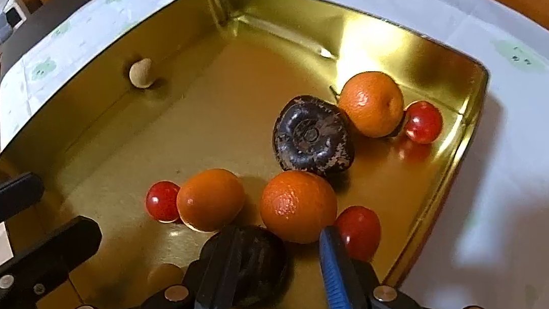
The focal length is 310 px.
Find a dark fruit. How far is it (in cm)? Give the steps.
Location: (312, 139)
Opposite edges: (273, 129), (352, 140)
Span in pixels = √((352 − 273)² + (140 − 129)²) = 80 px
Physical span ≈ 4.5 cm
Depth = focal length × physical span ÷ span in pixels = 310 × 4.5 ÷ 80 = 17.4 cm
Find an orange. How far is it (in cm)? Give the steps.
Location: (299, 203)
Opposite edges: (260, 199), (336, 213)
Span in pixels = √((336 − 260)² + (213 − 199)²) = 77 px
Physical span ≈ 3.9 cm
Depth = focal length × physical span ÷ span in pixels = 310 × 3.9 ÷ 77 = 15.7 cm
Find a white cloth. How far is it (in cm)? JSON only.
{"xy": [545, 203], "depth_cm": 15.9}
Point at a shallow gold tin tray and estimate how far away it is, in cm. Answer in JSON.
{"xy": [234, 52], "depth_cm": 27.7}
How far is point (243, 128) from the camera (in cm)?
22.6
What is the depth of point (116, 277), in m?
0.174
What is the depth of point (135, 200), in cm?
20.6
